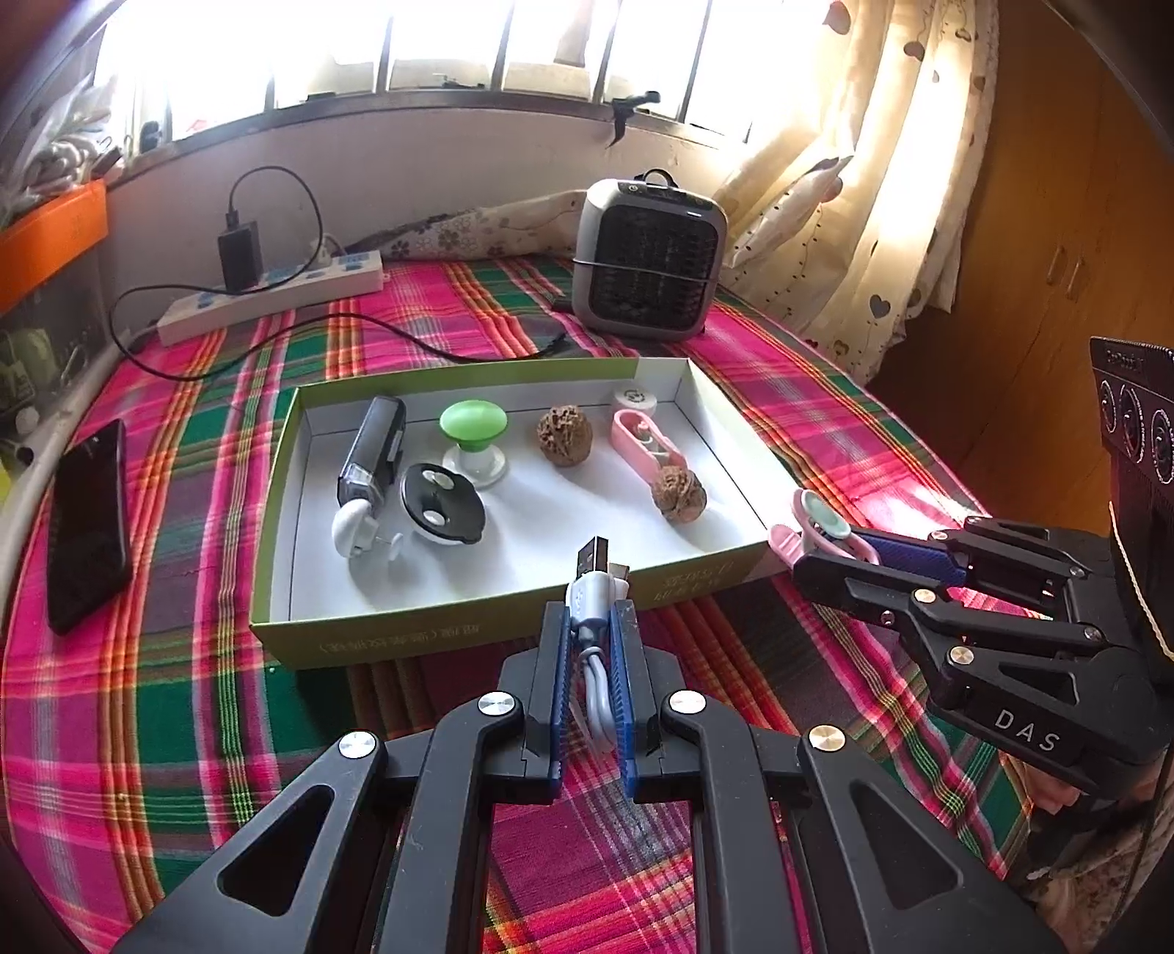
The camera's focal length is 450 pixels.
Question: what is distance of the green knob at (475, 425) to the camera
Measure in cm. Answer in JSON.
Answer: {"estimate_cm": 20.5}

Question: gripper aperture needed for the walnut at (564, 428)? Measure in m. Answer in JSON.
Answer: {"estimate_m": 0.028}

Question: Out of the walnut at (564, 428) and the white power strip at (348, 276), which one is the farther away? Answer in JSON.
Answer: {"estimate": "white power strip"}

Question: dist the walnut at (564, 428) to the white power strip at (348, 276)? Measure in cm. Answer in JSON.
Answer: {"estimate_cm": 31.0}

